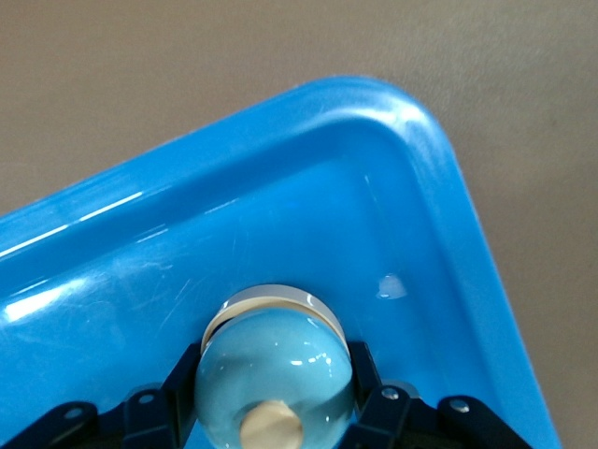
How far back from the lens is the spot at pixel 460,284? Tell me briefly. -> The z-distance from the camera to the spot at pixel 460,284 is 117 millimeters.
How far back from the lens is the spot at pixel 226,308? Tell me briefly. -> The z-distance from the camera to the spot at pixel 226,308 is 139 millimeters.
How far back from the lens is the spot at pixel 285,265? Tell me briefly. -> The z-distance from the camera to the spot at pixel 285,265 is 147 millimeters.
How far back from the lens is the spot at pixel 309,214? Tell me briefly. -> The z-distance from the camera to the spot at pixel 309,214 is 144 millimeters.
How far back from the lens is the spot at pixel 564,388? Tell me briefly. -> The z-distance from the camera to the spot at pixel 564,388 is 154 millimeters.
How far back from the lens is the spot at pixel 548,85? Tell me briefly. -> The z-distance from the camera to the spot at pixel 548,85 is 142 millimeters.
